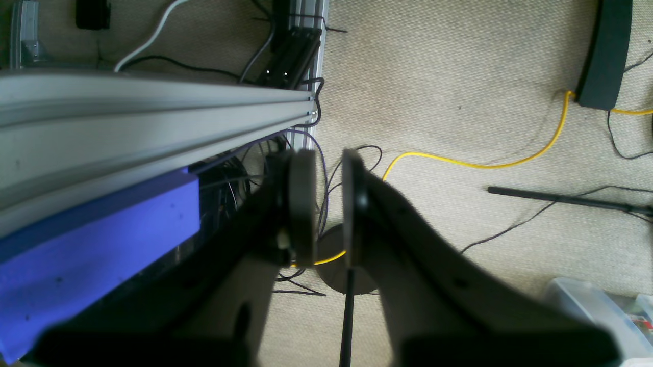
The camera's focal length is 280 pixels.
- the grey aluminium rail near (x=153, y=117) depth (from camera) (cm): 16.2
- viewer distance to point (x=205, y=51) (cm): 64.6
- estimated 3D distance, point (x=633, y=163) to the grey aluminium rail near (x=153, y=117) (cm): 91.3
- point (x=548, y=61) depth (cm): 57.4
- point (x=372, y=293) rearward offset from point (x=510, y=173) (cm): 14.3
